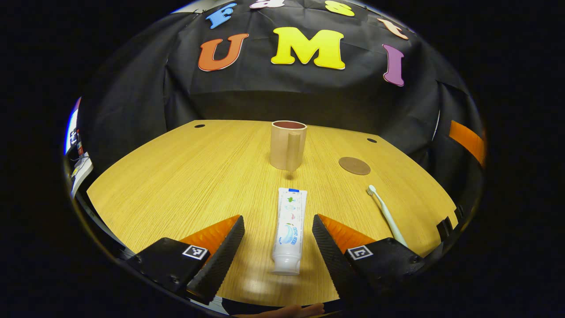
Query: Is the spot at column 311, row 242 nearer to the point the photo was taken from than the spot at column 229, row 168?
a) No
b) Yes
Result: b) Yes
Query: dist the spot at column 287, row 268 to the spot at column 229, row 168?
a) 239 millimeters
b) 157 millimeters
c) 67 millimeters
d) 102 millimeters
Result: a) 239 millimeters
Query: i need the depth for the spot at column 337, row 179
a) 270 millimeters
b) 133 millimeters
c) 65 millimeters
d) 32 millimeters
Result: a) 270 millimeters
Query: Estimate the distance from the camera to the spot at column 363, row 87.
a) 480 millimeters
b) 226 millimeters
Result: a) 480 millimeters
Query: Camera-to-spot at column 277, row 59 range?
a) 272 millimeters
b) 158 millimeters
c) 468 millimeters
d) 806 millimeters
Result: c) 468 millimeters
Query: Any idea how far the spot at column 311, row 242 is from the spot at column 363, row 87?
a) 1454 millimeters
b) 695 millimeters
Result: b) 695 millimeters
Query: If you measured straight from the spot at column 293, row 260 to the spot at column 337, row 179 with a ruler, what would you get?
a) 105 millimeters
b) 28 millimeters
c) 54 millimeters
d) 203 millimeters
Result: d) 203 millimeters
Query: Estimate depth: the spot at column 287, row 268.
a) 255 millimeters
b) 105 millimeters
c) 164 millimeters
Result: b) 105 millimeters
